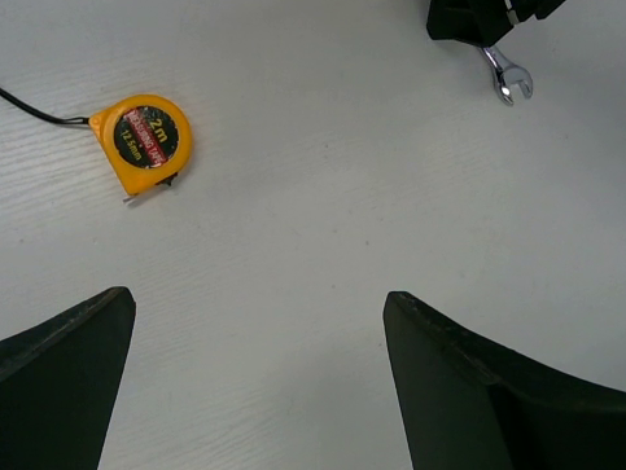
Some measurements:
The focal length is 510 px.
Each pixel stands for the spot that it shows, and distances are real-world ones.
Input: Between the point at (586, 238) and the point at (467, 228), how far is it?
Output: 10.1 centimetres.
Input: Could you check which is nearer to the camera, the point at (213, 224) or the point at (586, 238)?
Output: The point at (213, 224).
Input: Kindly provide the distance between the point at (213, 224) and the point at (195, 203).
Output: 1.8 centimetres.
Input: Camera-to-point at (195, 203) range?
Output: 33.6 centimetres.
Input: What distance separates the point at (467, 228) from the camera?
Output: 38.2 centimetres.
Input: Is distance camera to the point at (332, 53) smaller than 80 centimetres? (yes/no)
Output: Yes.
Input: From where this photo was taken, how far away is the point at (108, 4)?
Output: 32.7 centimetres.
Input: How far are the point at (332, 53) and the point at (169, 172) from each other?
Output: 14.5 centimetres.
